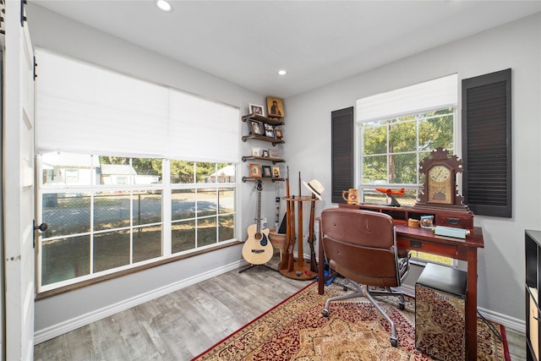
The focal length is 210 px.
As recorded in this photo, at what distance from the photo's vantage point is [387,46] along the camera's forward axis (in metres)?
2.16

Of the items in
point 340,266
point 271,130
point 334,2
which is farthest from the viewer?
point 271,130

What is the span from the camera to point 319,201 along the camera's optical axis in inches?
123

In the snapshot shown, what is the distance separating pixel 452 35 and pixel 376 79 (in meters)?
0.73

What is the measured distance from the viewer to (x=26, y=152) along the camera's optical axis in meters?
1.18

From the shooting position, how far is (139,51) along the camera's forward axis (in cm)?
217

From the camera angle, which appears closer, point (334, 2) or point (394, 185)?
point (334, 2)

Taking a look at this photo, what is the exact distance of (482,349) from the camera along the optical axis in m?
1.56

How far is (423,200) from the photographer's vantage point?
203 cm

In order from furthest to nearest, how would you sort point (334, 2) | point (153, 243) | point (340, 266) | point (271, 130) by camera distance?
1. point (271, 130)
2. point (153, 243)
3. point (340, 266)
4. point (334, 2)

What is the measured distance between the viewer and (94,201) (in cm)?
196

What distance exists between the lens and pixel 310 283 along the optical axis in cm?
252

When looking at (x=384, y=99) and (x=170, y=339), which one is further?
(x=384, y=99)

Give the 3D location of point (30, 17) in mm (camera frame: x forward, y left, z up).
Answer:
(1628, 1826, 1238)

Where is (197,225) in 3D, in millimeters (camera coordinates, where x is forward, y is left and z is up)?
(2658, 906, -555)

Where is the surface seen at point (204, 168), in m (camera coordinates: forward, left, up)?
(2.78, 0.85, 0.15)

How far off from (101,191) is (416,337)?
2.87 metres

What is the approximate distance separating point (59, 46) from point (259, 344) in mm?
2840

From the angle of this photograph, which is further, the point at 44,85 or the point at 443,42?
the point at 443,42

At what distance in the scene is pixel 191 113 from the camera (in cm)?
256

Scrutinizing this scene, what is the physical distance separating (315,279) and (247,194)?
1.45 m

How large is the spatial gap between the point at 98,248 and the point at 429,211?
308 cm

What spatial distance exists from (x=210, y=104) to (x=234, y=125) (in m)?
0.44
